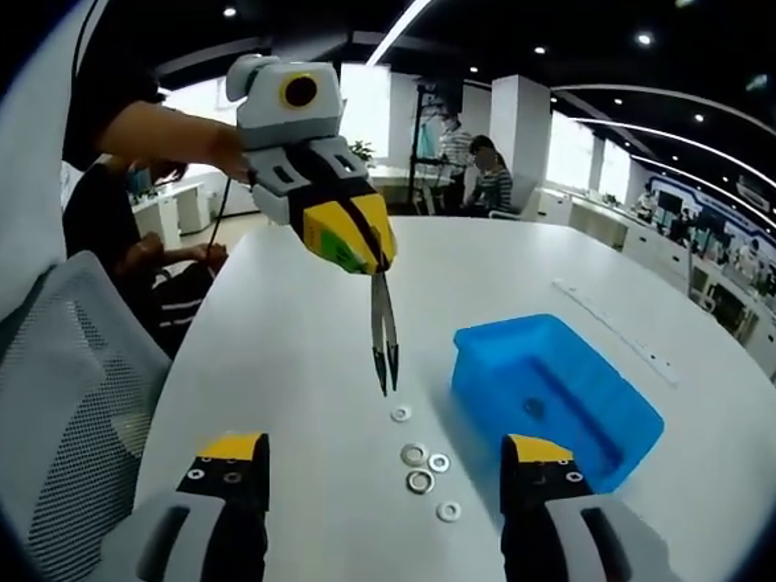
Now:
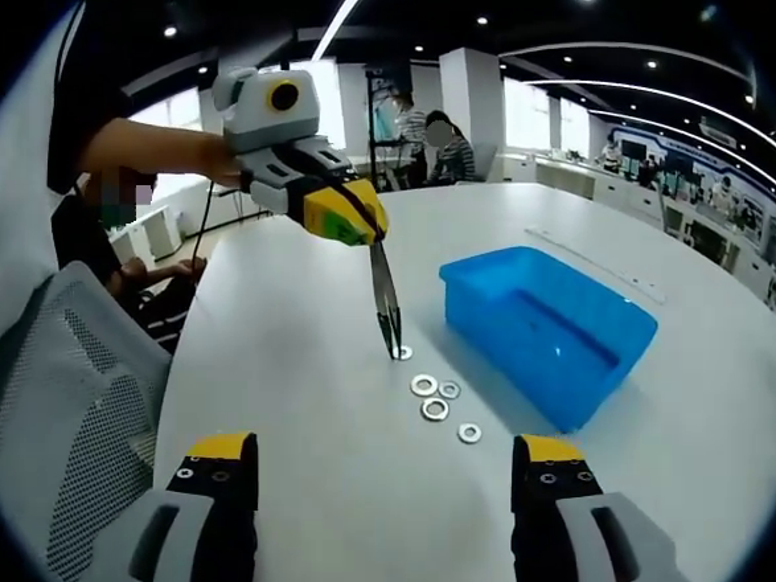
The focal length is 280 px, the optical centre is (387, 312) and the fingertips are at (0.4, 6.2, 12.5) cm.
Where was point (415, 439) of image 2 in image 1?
[396, 507]
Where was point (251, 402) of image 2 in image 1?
[247, 418]
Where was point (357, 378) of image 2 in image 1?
[351, 426]
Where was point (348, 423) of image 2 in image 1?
[331, 476]
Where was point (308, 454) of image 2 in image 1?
[288, 496]
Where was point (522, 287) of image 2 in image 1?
[536, 354]
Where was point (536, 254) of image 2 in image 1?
[556, 325]
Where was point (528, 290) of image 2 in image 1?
[541, 358]
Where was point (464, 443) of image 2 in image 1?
[442, 521]
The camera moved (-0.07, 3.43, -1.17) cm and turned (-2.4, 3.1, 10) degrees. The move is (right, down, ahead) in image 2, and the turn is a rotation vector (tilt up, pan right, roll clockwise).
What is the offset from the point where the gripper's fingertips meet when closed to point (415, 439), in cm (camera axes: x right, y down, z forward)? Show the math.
Same point in image 1: (396, 507)
Lens distortion: too large to triangulate
Depth ≈ 15.9 cm
Right of the camera ≈ 1.7 cm
Down from the camera ≈ 7.8 cm
From the fingertips = (right, down, depth) − fingertips = (1.7, 7.8, 15.9) − (0.4, 6.2, 12.5) = (1.3, 1.6, 3.4) cm
If I closed now, would that point be between the fingertips? no
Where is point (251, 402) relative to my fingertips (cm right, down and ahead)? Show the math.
Same point in image 1: (247, 418)
Lens distortion: too large to triangulate
Depth ≈ 18.8 cm
Right of the camera ≈ -10.4 cm
Down from the camera ≈ 6.9 cm
From the fingertips = (right, down, depth) − fingertips = (-10.4, 6.9, 18.8) − (0.4, 6.2, 12.5) = (-10.8, 0.7, 6.3) cm
If I closed now, would that point be between the fingertips? no
